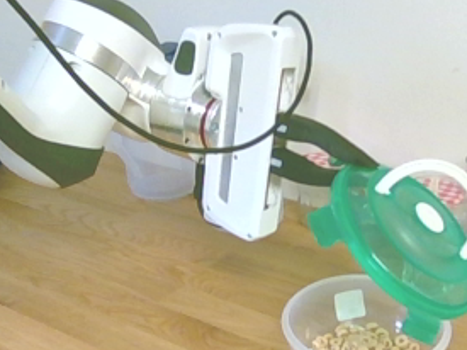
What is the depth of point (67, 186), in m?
0.61
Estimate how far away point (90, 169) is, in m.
0.61
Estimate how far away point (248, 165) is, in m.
0.62
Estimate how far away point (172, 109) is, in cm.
62.2
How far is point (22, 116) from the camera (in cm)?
52.6
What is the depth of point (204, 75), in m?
0.61
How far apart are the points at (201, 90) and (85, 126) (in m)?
0.11
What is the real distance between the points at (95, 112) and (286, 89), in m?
0.17
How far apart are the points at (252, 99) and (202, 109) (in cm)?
5.5
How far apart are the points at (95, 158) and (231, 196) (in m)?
0.13
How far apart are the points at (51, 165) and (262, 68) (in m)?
0.20
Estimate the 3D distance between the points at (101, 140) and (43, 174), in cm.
6.1
